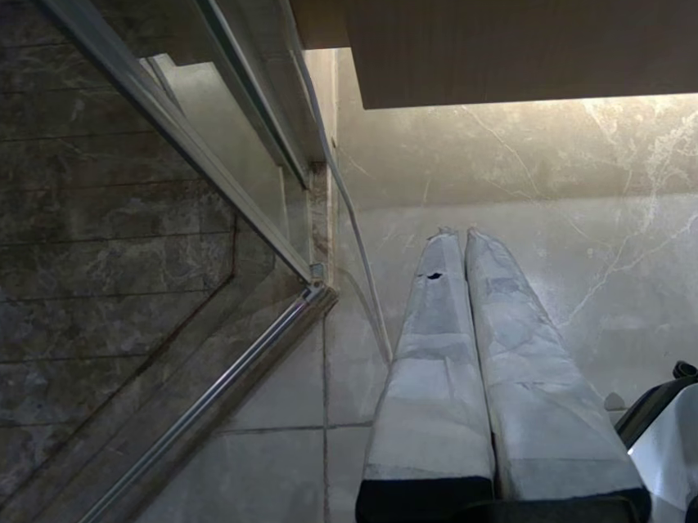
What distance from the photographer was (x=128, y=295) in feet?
1.751

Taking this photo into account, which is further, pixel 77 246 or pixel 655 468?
pixel 77 246

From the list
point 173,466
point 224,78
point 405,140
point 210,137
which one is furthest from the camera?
point 405,140

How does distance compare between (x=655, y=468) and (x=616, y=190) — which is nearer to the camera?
(x=655, y=468)

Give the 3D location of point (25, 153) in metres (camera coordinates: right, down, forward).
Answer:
(-0.337, -0.112, 0.592)

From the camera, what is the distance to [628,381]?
1.557 feet

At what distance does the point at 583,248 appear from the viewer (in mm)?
520

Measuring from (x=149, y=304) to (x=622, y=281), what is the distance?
1.528 feet

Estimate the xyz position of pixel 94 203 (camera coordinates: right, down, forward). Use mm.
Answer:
(-259, -58, 569)

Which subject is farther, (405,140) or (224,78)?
(405,140)

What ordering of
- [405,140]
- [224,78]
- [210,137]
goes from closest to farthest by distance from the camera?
[210,137] < [224,78] < [405,140]

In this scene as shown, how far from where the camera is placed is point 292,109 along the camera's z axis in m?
0.451

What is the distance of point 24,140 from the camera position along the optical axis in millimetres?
596

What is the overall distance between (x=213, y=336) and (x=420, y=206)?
0.797 feet

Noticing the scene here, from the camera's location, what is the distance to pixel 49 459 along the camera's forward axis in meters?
0.497

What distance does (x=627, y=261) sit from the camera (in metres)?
0.510

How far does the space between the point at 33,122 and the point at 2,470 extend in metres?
0.349

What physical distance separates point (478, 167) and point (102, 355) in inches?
16.34

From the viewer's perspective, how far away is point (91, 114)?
0.598 m

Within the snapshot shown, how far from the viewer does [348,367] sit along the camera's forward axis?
20.07 inches

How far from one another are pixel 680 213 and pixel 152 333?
0.543 metres

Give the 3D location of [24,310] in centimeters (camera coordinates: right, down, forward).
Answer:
(-31.1, 4.9, 54.0)

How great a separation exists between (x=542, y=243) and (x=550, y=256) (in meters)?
0.015
